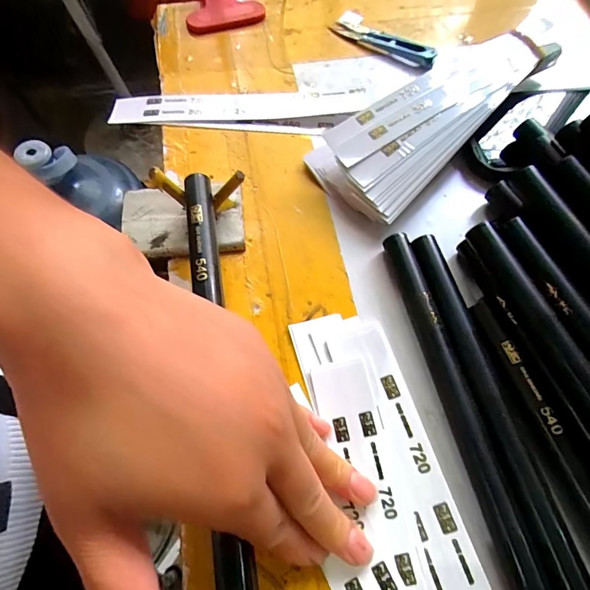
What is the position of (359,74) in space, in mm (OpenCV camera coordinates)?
(56, -191, 326)

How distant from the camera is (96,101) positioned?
115.9cm

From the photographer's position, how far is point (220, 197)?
24.2cm

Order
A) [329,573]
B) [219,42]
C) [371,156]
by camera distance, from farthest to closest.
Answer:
[219,42]
[371,156]
[329,573]

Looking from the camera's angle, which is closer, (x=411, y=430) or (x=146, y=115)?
(x=411, y=430)

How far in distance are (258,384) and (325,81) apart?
0.286m

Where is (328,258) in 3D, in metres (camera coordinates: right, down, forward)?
(0.022, -0.024, 0.247)

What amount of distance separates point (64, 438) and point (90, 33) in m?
1.232

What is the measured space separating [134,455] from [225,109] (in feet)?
0.895

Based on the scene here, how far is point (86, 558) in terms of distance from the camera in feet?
0.361

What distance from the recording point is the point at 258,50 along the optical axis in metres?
0.335

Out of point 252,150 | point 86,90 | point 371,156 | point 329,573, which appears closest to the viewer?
point 329,573

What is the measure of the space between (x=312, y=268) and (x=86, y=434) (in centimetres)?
16.3

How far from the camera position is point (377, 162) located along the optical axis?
0.819 ft

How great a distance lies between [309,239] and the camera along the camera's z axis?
25.4 centimetres

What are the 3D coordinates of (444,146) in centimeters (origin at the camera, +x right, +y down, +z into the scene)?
(10.2, -10.1, 25.6)

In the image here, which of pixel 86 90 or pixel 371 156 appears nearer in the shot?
pixel 371 156

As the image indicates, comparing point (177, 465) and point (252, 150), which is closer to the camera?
point (177, 465)

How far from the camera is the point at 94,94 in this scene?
1.148m

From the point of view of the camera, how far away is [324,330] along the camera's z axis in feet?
0.742

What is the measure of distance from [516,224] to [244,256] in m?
0.165

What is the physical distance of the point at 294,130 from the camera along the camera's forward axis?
0.297 metres

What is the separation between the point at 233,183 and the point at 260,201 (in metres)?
0.041
